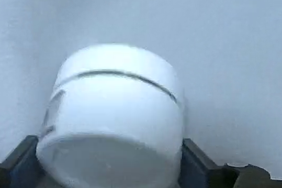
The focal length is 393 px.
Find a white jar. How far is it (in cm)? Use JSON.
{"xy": [114, 121], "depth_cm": 11.6}
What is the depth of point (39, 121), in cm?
16.5
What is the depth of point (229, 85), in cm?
20.4
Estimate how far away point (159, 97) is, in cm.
12.6
